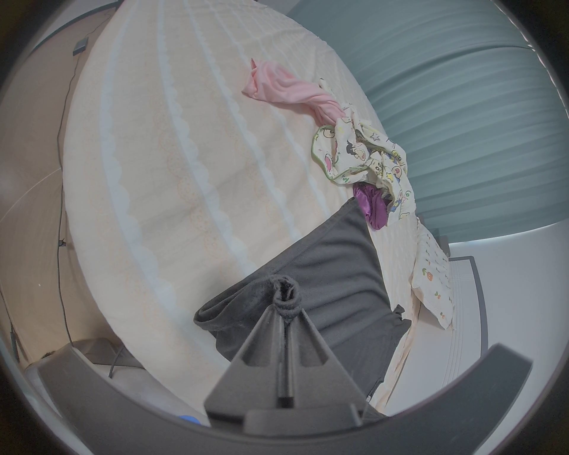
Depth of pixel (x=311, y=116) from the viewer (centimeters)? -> roughly 26.9 centimetres
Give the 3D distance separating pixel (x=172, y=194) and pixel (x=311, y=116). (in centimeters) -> roughly 29.3 centimetres
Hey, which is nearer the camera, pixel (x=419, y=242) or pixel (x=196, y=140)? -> pixel (x=196, y=140)
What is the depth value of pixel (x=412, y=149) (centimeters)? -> roughly 102.5 centimetres
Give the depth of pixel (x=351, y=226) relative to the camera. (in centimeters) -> roughly 27.4 centimetres
